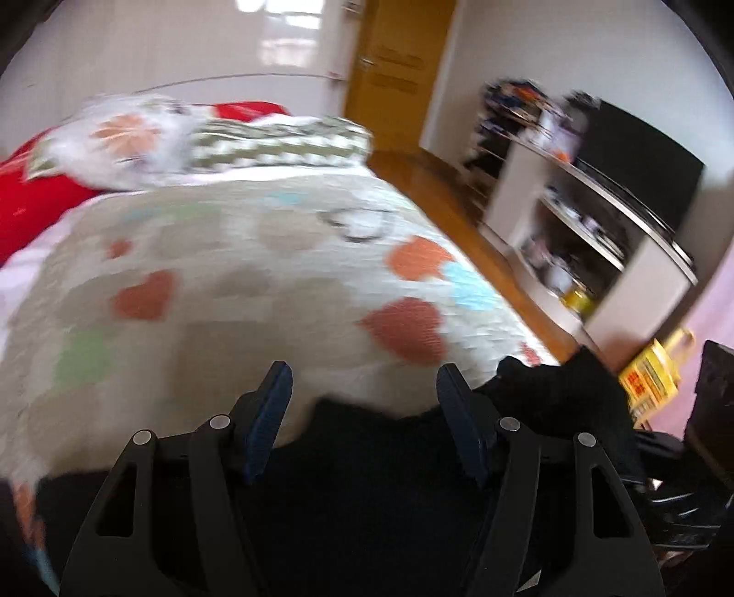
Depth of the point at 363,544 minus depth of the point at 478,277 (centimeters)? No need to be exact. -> My estimate is -27cm.
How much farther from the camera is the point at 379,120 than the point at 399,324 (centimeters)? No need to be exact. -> About 212cm further away.
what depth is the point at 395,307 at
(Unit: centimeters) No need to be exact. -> I'd say 31cm.
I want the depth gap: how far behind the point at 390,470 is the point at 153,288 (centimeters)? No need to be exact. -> I'd say 11cm.
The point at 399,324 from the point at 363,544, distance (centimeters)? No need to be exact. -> approx 21cm
